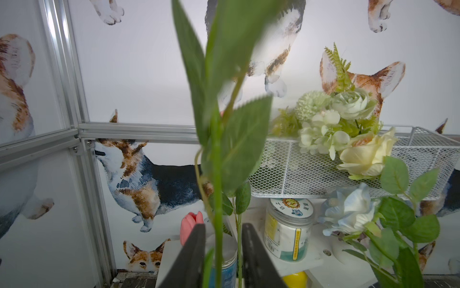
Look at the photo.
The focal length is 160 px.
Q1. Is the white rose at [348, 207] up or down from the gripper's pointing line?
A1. Down.

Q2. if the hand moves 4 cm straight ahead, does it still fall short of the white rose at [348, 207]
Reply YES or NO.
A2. YES.

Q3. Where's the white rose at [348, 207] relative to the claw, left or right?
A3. Right.

